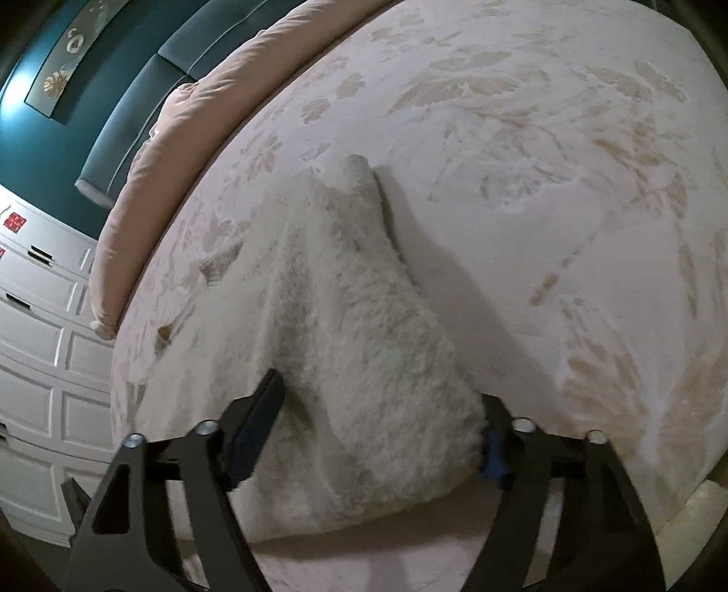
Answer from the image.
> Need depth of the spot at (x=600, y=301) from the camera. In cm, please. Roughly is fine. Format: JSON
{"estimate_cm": 10}
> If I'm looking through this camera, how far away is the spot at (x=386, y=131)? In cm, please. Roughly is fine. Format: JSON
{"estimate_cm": 23}
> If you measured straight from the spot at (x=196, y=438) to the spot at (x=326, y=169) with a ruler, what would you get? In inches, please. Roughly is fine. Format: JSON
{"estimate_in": 10}
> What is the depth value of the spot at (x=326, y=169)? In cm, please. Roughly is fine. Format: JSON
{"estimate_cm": 26}
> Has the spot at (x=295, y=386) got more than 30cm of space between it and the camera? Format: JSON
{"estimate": false}
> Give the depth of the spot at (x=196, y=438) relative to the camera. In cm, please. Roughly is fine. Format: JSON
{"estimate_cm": 7}
